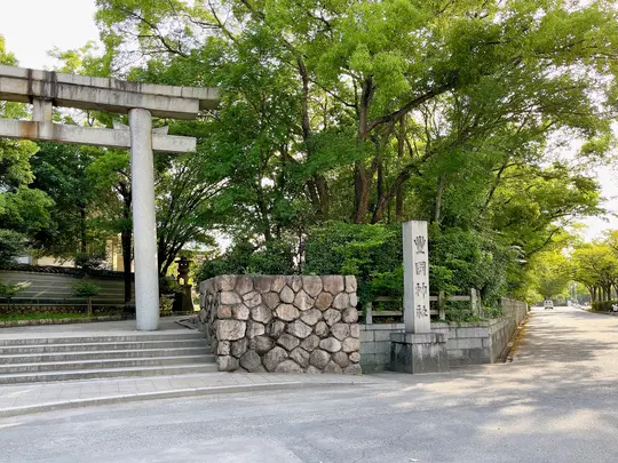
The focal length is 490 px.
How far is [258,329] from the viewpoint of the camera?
9.89 metres

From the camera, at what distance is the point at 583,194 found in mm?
24378

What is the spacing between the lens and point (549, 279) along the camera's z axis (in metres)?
64.4

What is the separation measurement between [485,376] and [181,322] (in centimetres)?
954

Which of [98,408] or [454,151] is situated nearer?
[98,408]

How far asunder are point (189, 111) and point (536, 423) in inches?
425

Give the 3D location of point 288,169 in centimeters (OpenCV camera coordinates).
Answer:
(-60, -184, 1466)

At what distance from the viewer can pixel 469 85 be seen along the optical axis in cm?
1406

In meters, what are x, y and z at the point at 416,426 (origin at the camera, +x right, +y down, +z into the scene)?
(1.26, 2.30, 5.79)

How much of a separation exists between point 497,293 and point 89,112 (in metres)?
19.6

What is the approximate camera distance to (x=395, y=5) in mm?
11014

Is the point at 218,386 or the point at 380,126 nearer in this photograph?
the point at 218,386

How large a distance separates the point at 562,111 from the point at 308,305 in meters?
10.6

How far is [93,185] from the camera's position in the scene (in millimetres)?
21995

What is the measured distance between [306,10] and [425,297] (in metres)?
7.82

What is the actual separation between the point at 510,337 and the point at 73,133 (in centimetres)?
1892

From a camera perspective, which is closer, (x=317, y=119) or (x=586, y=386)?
(x=586, y=386)

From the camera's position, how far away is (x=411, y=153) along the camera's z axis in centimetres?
2041

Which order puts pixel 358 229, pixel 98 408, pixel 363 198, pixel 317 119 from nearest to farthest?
1. pixel 98 408
2. pixel 358 229
3. pixel 363 198
4. pixel 317 119

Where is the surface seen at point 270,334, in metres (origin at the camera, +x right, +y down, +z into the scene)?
(-0.78, 2.09, 9.98)

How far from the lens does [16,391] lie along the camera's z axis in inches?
309

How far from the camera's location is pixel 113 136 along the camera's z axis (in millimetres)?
12683

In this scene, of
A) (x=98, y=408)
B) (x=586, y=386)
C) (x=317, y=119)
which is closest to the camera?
(x=98, y=408)
